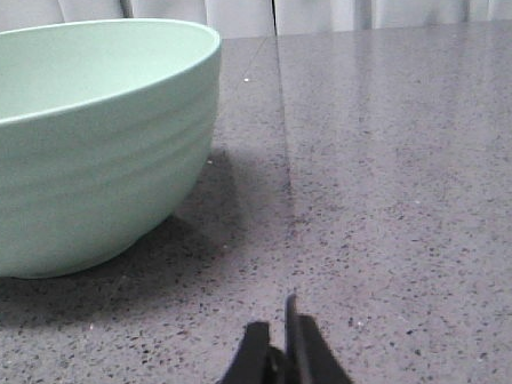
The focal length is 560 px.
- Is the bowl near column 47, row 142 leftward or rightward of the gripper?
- left
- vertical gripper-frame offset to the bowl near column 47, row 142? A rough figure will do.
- up 2 centimeters
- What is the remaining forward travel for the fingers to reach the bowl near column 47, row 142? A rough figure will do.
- ~10 centimeters
